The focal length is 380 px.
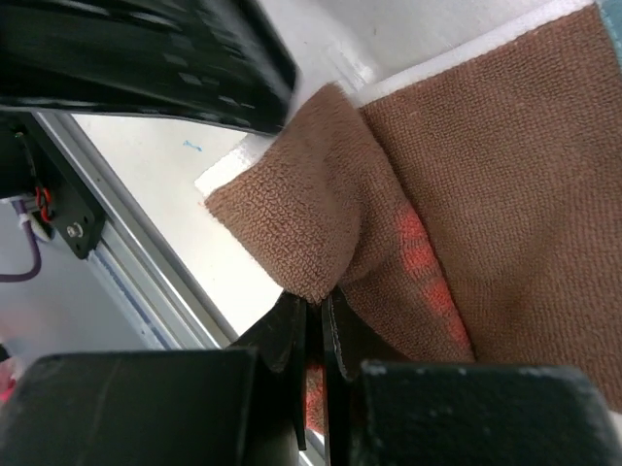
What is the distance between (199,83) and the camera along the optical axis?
0.091m

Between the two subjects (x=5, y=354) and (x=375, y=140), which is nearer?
(x=375, y=140)

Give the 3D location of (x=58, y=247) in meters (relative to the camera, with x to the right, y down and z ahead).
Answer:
(-0.260, 0.008, 0.378)

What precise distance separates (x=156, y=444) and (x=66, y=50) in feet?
0.289

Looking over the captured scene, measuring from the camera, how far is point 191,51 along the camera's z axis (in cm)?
8.5

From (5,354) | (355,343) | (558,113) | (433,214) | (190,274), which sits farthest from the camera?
(5,354)

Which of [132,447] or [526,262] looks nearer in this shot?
[132,447]

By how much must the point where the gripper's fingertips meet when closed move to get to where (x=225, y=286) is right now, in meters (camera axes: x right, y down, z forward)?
(-0.061, 0.014, 0.109)

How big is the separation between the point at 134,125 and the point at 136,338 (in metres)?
0.198

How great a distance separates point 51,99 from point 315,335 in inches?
3.40

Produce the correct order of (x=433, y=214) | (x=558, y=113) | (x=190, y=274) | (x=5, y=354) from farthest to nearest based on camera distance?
(x=5, y=354) → (x=190, y=274) → (x=433, y=214) → (x=558, y=113)

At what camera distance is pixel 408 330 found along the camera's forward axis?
0.467 ft

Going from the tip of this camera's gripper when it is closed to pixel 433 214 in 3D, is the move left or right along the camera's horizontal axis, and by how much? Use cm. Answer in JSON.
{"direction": "right", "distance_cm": 4.6}

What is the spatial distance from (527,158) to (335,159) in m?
0.064

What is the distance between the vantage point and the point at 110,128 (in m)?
0.270

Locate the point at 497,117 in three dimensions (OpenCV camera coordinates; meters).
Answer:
(0.061, -0.041, 0.129)

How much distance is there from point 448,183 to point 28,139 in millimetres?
334

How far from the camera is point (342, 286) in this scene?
139 millimetres

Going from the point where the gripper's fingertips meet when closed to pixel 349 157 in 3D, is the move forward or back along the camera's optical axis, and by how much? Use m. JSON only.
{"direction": "back", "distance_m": 0.019}

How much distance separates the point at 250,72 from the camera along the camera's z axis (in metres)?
0.090

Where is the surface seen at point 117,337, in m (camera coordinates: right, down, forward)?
(-0.198, 0.097, 0.373)

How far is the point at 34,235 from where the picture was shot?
1.296 ft

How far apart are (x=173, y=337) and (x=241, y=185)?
248 mm

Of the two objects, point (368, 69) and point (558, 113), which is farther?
point (368, 69)

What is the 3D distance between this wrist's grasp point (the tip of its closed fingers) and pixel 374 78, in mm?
88

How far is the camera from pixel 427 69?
14.0 centimetres

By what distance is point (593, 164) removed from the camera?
11.7cm
